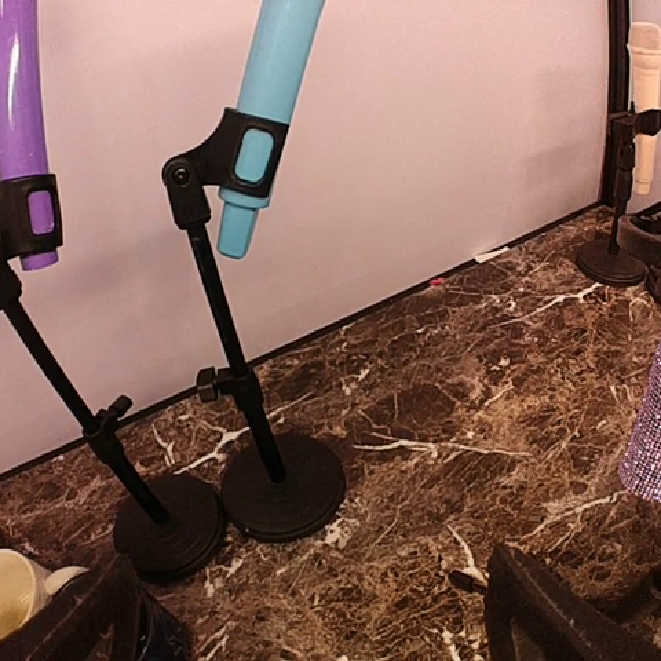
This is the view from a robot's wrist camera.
Which side of centre would the tripod stand at (170, 519) appear on in a copy of this photo wrongly mirrored left-to-right once, left or right?
[A] right
[B] left
A
If this photo were flipped horizontally, which side would the tripod stand at (170, 519) be on, left or right?
[A] left
[B] right
B
